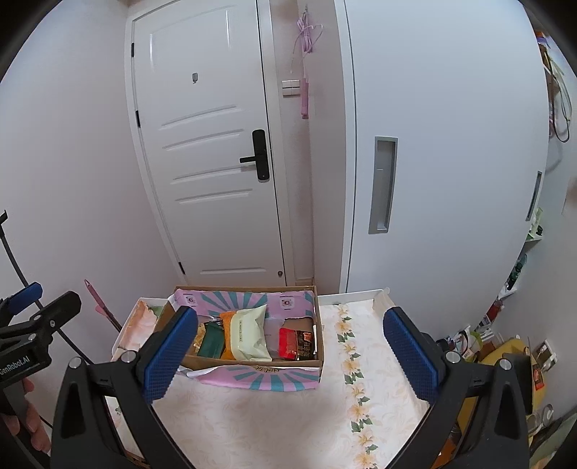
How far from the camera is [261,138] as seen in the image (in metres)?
1.019

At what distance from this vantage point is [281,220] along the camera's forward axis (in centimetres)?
130.0

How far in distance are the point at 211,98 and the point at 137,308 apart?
101.7cm

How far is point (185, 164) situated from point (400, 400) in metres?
1.348

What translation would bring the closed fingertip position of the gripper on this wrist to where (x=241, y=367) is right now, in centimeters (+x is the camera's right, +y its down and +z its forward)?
(-7.5, 14.8, 16.9)

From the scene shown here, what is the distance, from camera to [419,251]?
0.475 meters

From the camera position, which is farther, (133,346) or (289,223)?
(289,223)

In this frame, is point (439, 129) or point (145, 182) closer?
point (439, 129)

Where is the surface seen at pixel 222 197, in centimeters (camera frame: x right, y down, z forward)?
(-38.3, -28.0, 121.2)

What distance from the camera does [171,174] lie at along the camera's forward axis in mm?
1112

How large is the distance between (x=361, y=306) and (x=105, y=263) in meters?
1.117

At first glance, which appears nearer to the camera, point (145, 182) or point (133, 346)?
point (133, 346)

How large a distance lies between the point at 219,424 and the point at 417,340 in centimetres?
38.5

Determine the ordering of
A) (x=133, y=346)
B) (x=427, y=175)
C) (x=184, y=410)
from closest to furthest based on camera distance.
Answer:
(x=184, y=410) → (x=427, y=175) → (x=133, y=346)

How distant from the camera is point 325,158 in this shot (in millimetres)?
562

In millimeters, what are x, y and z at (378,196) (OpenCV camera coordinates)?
(173, -96, 395)

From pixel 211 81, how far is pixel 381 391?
1344 millimetres

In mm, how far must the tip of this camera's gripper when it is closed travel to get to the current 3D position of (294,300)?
324

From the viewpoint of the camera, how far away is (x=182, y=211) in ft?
4.097

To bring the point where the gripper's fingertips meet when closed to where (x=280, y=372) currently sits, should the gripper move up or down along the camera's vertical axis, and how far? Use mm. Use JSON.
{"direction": "down", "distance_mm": 162}

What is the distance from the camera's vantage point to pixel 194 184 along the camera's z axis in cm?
116.0

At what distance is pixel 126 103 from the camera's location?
805 mm

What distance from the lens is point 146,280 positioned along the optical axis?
113.7 cm

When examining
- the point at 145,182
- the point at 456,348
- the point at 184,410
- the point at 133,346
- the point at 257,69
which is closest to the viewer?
the point at 184,410

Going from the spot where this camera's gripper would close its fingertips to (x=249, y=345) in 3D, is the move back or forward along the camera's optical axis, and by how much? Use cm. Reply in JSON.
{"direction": "forward", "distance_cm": 22.4}

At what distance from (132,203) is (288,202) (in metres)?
0.923

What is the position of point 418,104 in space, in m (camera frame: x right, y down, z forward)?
(0.236, -0.258, 0.288)
